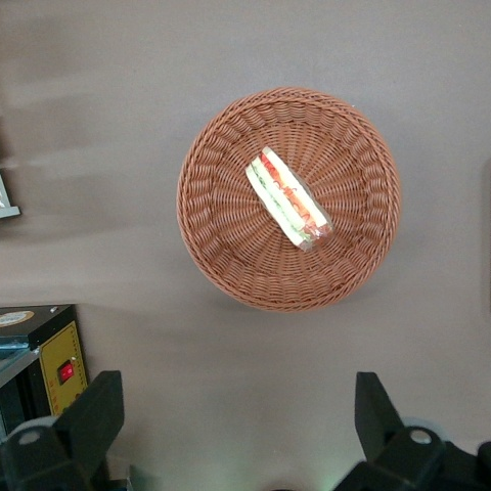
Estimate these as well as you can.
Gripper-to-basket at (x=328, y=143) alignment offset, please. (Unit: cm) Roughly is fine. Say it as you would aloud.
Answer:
right: nine centimetres and up: thirteen centimetres
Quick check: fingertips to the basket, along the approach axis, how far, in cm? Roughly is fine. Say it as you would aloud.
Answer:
forty centimetres
